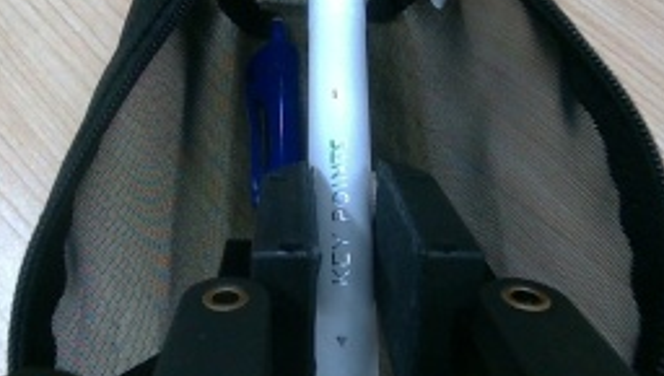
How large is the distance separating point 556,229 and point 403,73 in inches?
2.52

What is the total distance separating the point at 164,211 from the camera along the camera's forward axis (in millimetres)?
160

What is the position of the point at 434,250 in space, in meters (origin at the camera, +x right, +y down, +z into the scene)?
(0.013, 0.008, 0.076)

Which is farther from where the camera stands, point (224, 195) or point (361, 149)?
point (224, 195)

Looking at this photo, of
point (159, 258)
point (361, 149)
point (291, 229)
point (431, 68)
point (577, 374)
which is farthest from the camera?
point (431, 68)

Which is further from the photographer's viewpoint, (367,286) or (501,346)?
(367,286)

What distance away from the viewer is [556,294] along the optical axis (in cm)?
7.5

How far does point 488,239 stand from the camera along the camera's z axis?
0.16m

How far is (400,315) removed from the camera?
0.08 meters

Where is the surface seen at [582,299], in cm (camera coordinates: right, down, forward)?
(6.8, 3.0, 15.9)

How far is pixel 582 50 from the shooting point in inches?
3.69

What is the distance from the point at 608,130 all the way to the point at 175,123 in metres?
0.12

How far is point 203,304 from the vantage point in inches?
2.77

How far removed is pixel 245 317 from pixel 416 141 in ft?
0.37

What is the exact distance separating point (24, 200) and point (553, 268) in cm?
15.3

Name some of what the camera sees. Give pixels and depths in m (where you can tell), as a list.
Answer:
- white pen (338, 120): 0.109 m
- open black pencil case (128, 136)

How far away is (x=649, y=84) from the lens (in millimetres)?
180

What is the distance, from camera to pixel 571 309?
7.2 centimetres
